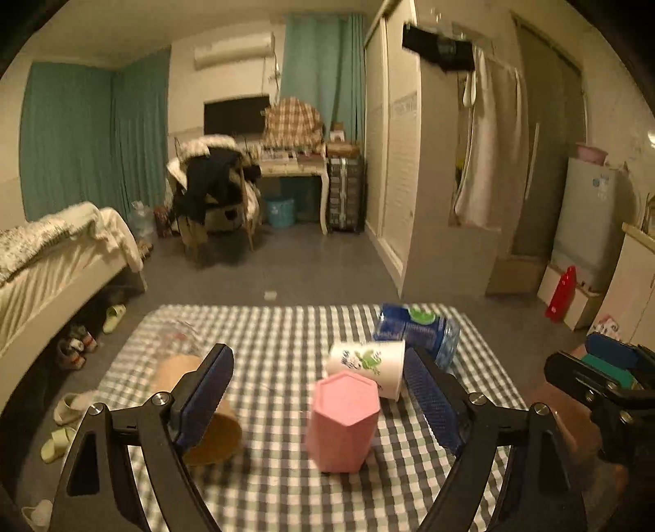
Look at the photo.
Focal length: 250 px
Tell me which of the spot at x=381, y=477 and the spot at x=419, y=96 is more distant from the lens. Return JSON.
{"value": "spot at x=419, y=96"}
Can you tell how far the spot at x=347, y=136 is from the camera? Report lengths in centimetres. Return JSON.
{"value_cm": 228.6}
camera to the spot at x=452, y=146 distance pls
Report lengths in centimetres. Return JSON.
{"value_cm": 96.8}
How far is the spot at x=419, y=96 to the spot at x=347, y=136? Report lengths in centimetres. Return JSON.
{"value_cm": 155.5}
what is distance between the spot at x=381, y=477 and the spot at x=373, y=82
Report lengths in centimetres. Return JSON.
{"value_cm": 257.8}
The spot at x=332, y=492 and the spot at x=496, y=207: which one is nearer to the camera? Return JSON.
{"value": "spot at x=332, y=492"}
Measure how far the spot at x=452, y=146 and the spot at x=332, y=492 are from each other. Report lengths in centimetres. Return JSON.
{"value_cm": 132.1}
